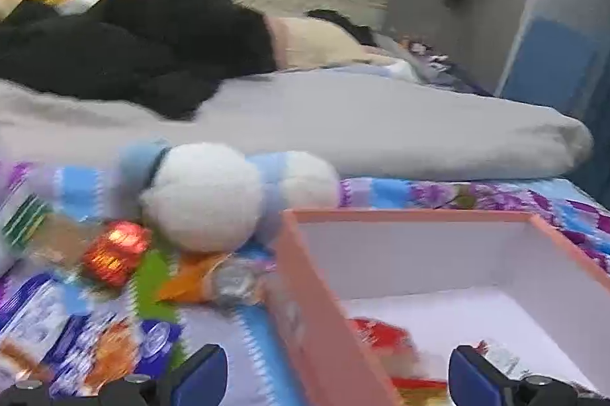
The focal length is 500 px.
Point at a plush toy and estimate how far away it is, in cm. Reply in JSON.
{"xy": [209, 198], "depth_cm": 51.8}
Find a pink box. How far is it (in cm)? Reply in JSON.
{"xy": [448, 276], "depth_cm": 59.8}
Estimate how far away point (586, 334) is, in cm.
52.6
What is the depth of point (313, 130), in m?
0.790
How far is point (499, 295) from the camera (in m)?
0.632
